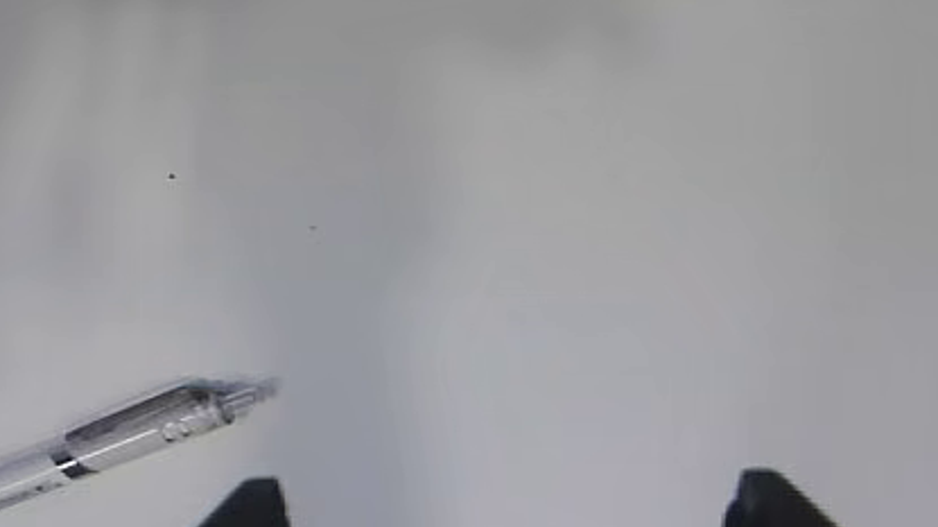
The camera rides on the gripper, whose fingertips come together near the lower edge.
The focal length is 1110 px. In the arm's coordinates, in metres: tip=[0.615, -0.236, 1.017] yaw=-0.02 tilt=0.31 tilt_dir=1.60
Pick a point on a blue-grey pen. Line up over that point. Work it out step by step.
Blue-grey pen: pixel (193, 408)
Where the gripper would land: (496, 274)
Offset right in the picture: about -0.091 m
Offset up in the picture: about -0.039 m
Picture right, in the arm's axes = (cos(yaw), sin(yaw)) = (cos(-0.02), sin(-0.02)) = (1.000, -0.020)
Picture up, in the arm's axes = (-sin(yaw), cos(yaw)) = (0.020, 1.000)
Move = offset right * picture right + offset up * picture up = -0.091 * (1.000, -0.020) + (-0.039) * (0.020, 1.000) = (-0.092, -0.037) m
New position = tip + move = (0.615, -0.236) + (-0.092, -0.037) = (0.523, -0.273) m
Distance to move = sqrt((-0.092)^2 + (-0.037)^2) = 0.099 m
Lined up to begin with (within 0.02 m)? 0.099 >= 0.02, so no
